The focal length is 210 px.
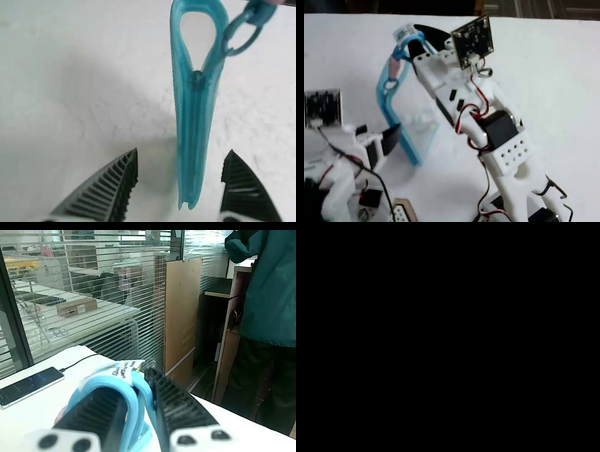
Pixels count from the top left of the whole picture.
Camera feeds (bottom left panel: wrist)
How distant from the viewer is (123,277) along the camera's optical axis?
94.7 cm

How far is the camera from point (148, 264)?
1051 mm

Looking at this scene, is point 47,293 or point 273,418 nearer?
point 47,293

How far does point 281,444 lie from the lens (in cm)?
42.1

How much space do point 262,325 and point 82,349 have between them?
729mm

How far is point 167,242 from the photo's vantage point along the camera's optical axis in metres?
1.125

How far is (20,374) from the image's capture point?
24.09 inches

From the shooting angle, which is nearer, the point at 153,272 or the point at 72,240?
the point at 72,240

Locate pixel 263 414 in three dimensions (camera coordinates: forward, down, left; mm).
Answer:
(1080, 380, -572)

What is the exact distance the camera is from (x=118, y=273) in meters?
0.918

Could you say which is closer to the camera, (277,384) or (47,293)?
(47,293)

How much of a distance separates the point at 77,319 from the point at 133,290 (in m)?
0.323

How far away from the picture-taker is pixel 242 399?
3.573 feet

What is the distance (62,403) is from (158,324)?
79.2 cm

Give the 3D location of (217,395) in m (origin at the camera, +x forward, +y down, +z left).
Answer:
(1.488, 0.389, -0.460)

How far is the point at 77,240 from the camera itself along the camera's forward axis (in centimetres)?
73.5

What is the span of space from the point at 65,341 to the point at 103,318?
19.6cm

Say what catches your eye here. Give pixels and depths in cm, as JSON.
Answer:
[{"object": "phone", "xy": [28, 385], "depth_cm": 56.9}]
